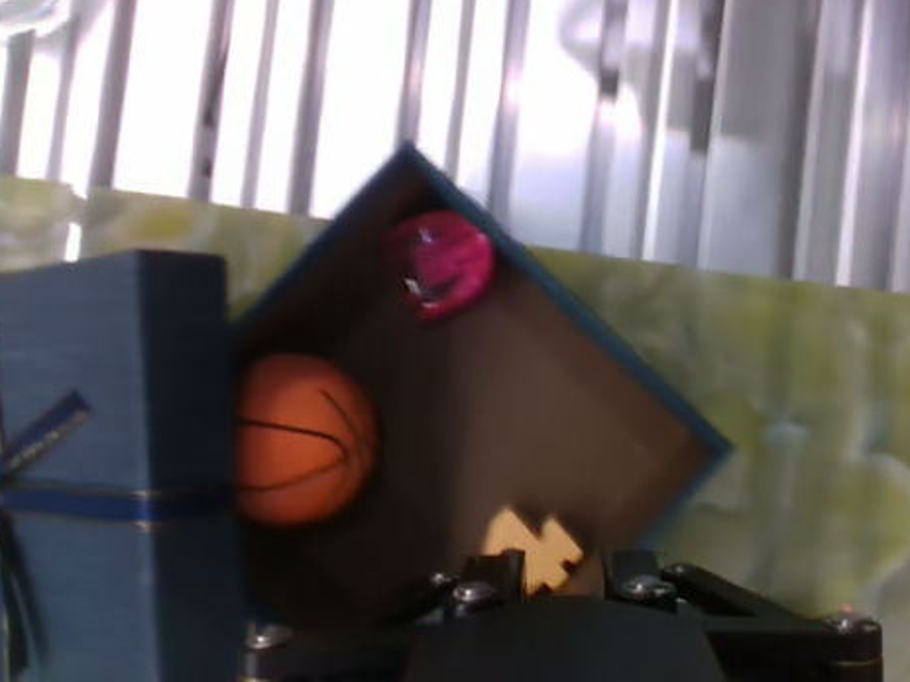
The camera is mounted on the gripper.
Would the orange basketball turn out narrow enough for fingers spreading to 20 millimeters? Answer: No
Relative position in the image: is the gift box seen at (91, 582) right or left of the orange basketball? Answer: Left
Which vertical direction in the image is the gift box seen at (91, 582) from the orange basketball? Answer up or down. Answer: Down
